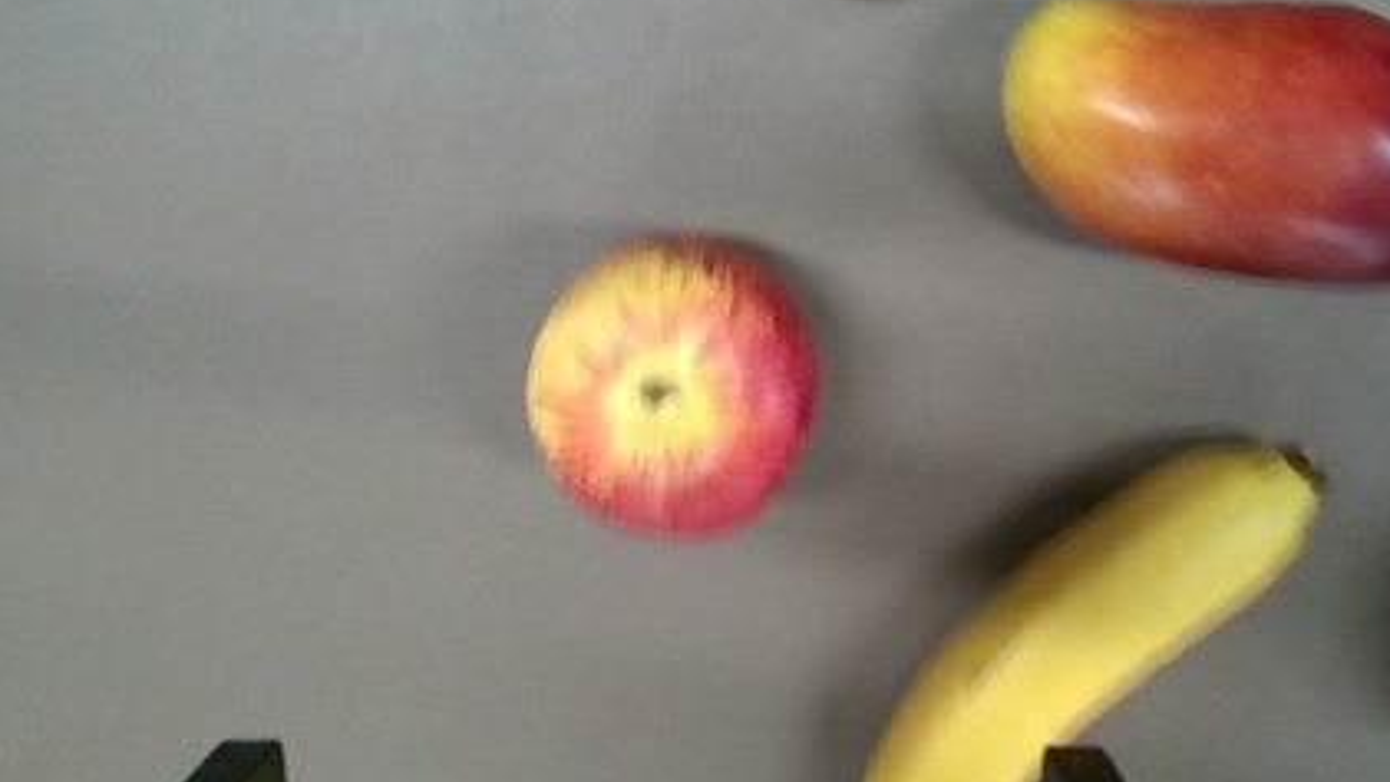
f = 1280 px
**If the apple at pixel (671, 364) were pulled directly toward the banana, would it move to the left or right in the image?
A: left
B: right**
B

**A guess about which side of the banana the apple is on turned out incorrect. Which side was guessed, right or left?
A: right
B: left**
A

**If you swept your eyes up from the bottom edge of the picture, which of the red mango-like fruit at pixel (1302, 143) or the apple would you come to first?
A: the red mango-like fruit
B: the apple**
B

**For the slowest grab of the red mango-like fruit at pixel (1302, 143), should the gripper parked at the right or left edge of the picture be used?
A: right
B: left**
B

